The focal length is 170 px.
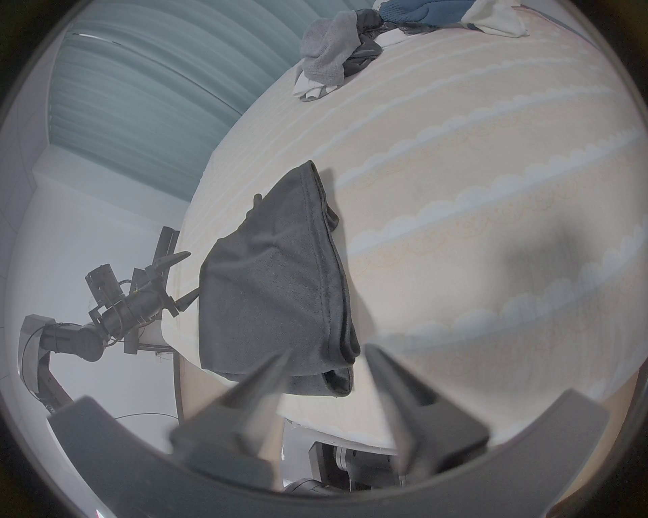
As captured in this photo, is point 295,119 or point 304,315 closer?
point 304,315

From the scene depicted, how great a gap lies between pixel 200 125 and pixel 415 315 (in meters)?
2.056

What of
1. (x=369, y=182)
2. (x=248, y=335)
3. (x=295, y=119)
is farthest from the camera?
(x=295, y=119)

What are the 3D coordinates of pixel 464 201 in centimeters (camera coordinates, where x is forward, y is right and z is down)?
(9.6, 9.6, -4.0)

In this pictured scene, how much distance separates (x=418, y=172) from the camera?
122 mm

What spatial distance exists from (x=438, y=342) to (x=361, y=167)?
0.529ft

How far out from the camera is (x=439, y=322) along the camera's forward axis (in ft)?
0.294

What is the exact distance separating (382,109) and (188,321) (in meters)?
0.585

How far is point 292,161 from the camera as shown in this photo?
0.805ft

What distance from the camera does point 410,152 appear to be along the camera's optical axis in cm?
13.0

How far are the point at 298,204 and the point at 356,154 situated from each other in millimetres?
83

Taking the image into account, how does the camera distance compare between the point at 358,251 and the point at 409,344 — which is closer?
the point at 409,344

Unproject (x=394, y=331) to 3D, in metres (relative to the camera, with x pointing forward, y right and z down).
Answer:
(0.104, 0.046, 0.047)

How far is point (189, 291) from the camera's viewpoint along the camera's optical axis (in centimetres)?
42.2

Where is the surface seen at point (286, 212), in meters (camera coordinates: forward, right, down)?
(0.197, -0.044, -0.055)

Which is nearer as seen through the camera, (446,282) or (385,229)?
(446,282)

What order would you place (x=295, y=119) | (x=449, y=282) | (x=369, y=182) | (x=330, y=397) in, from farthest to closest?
(x=295, y=119)
(x=369, y=182)
(x=330, y=397)
(x=449, y=282)

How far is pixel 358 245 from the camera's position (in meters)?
0.139

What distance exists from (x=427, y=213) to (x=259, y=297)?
0.184 meters

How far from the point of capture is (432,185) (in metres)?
0.112

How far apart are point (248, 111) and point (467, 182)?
1312 millimetres

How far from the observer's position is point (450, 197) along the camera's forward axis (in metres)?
0.103

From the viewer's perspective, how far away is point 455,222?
98 millimetres
